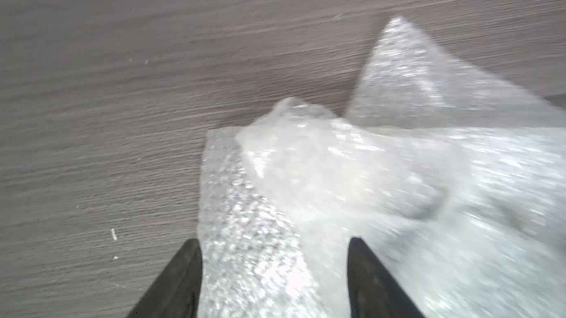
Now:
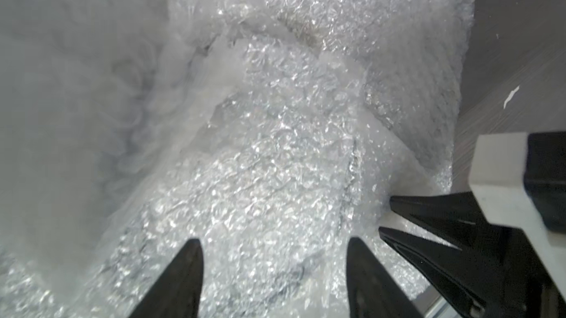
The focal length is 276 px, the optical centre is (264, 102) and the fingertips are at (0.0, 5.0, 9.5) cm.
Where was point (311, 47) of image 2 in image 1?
[521, 230]
